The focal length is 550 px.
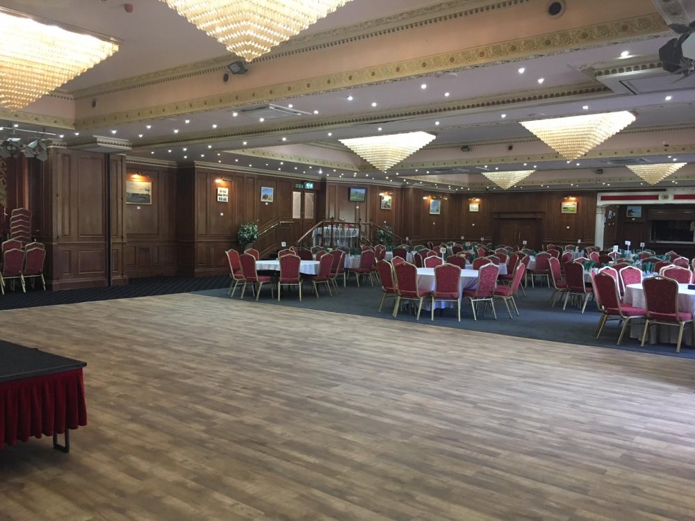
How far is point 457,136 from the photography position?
48.2 feet

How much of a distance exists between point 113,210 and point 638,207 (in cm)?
2108

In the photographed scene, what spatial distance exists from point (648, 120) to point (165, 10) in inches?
418

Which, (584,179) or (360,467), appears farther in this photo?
(584,179)

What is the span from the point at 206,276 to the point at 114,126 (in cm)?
681

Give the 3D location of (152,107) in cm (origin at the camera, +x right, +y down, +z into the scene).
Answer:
(-327, -257, 920)

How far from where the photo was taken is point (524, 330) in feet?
27.1

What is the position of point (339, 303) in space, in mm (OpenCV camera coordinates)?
(-157, 841, 10789)

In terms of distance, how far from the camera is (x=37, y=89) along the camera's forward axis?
6.62m

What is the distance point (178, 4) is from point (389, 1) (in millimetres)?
2569

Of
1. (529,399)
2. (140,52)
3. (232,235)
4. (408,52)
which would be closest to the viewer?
(529,399)

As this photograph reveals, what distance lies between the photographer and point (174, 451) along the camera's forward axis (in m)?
3.54

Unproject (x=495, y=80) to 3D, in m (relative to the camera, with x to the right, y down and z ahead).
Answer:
(1.96, -2.39, 7.25)

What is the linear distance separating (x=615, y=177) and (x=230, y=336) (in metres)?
16.7

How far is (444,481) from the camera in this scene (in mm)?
3180

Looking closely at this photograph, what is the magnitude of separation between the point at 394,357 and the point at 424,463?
292 centimetres

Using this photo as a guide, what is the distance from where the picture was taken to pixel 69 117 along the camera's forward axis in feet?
34.6

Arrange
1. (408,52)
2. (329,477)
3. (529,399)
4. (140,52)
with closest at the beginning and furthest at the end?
(329,477), (529,399), (408,52), (140,52)

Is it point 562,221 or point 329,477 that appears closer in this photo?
point 329,477

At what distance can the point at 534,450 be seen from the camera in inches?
145

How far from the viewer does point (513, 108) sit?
8.05 m

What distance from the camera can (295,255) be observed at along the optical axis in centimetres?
1098

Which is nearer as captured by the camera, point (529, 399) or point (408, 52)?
point (529, 399)
